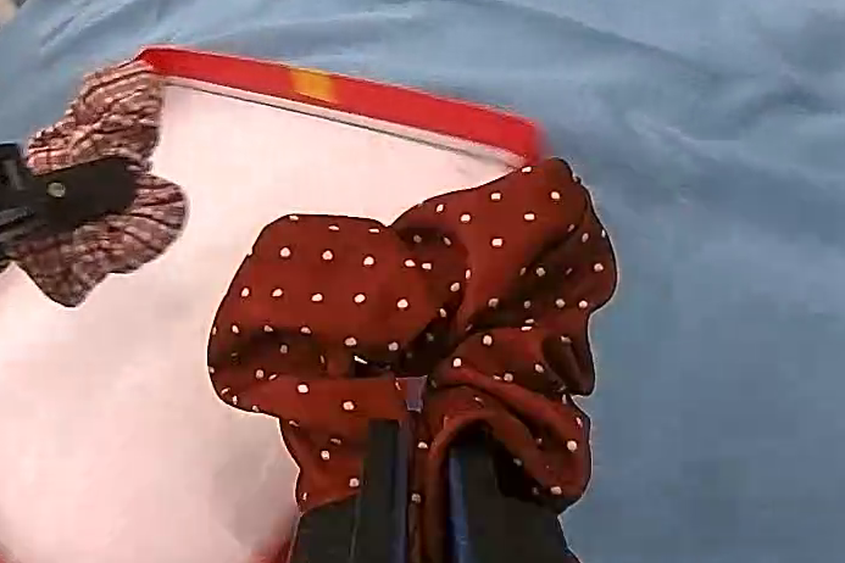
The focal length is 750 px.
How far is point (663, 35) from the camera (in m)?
0.35
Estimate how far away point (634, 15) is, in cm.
36.8
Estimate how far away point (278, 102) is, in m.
0.38
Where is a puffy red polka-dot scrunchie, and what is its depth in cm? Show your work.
Position in the image: (477, 293)
Edges: (298, 488), (610, 245)
Size in pixels = sqrt((610 - 298)^2 + (488 - 245)^2) = 395 px
True size: about 6.9 cm
Distance from the camera = focal length * true size / size in pixels = 750 * 6.9 / 395 = 13.1 cm
